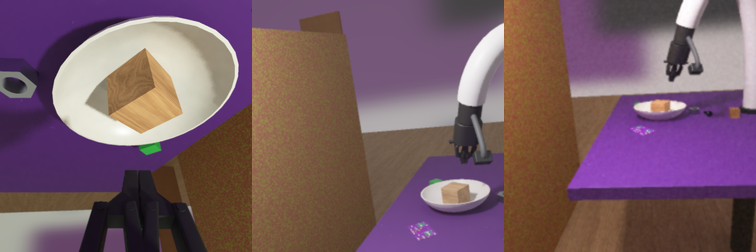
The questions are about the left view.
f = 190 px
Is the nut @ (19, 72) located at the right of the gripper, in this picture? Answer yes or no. No.
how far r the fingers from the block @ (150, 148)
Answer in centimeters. 22.3cm.
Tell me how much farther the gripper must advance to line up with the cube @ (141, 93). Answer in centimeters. 7.9cm.
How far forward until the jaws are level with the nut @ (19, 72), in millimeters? 103mm.
